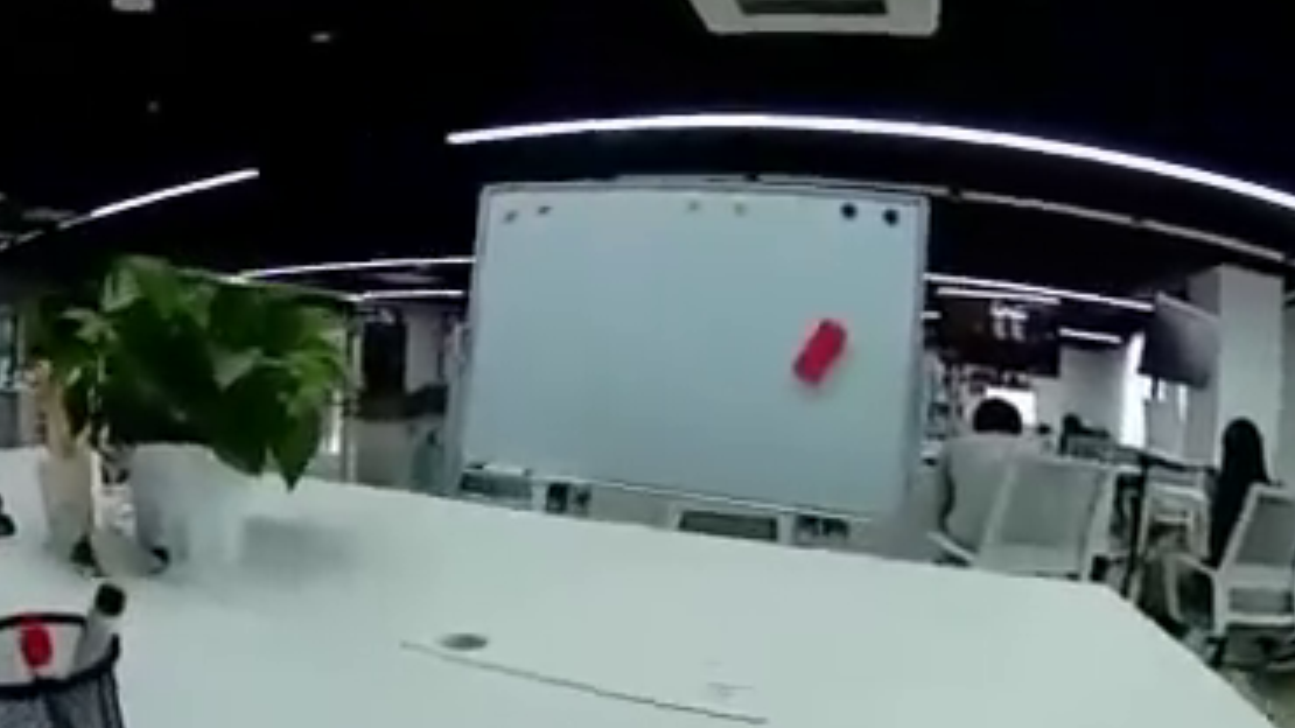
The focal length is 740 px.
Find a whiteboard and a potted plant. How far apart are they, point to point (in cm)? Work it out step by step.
Whiteboard: at (645, 309), depth ≈ 144.2 cm
Potted plant: at (194, 376), depth ≈ 69.7 cm
Offset in the image plane ≈ 57.4 cm
Depth offset = 144.2 - 69.7 = 74.5 cm
Total distance = sqrt(offset in the image plane^2 + depth offset^2) = sqrt(57.4^2 + 74.5^2) = 94.0 cm
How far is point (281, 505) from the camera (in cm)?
110.6
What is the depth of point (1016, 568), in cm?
221.1
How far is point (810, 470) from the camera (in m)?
1.35
